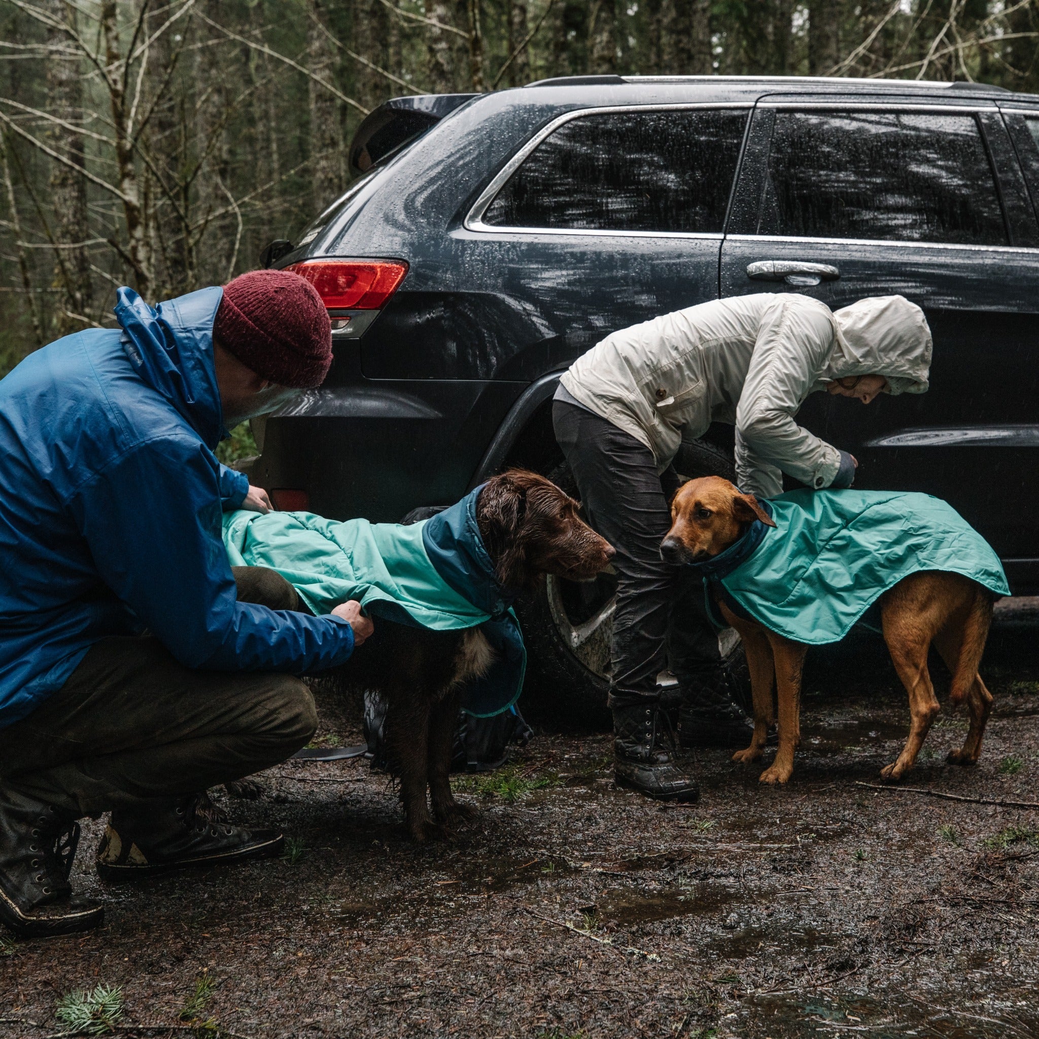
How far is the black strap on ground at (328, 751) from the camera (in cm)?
427.0
